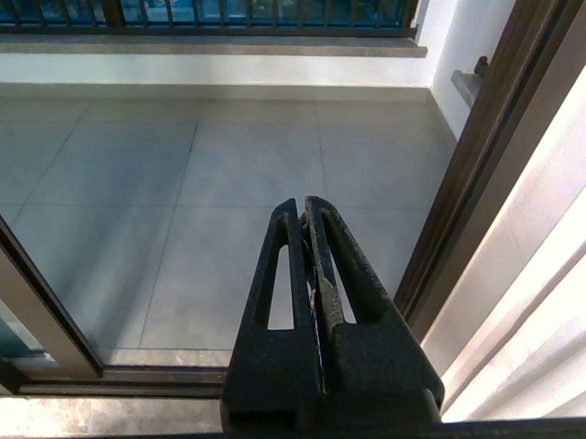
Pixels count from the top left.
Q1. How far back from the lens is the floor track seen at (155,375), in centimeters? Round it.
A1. 100 cm

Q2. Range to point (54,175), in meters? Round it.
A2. 1.51 m

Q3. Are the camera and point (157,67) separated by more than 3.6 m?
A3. No

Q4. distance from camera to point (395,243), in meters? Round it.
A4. 1.34 m

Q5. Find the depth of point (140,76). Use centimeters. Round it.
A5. 185 cm

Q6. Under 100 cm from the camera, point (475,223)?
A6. Yes

